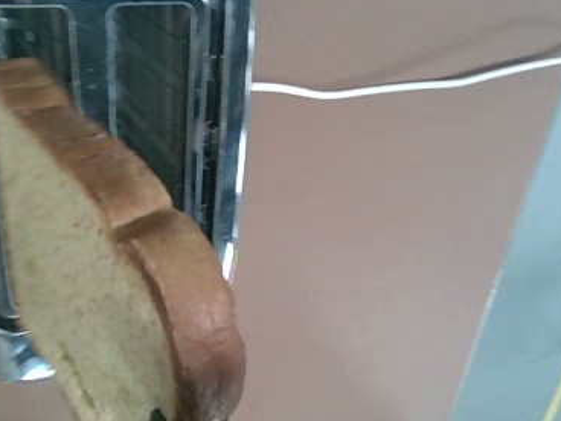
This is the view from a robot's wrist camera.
Less than 20 cm between the lens and the spot at pixel <148, 308>?
Answer: Yes.
Less than 10 cm between the lens and the slice near <92, 307>?
Answer: No.
Less than 110 cm between the lens and the spot at pixel <468, 252>?
Answer: Yes.
Less than 30 cm between the lens and the spot at pixel <253, 218>?
Answer: No.
